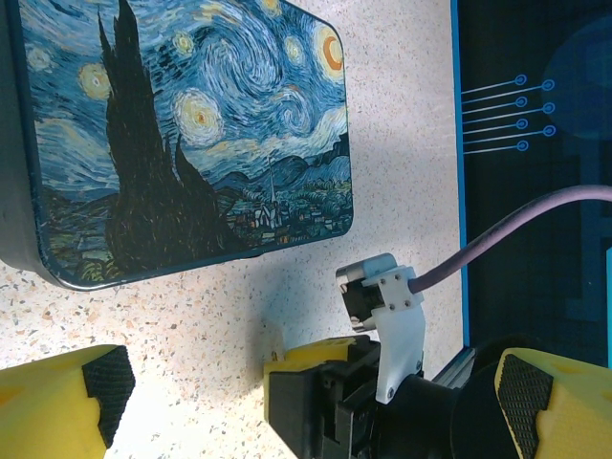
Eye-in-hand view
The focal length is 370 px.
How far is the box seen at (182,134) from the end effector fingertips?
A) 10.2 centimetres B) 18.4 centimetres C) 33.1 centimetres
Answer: A
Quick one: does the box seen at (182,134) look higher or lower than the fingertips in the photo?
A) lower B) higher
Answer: B
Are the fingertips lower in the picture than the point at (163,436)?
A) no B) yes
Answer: A
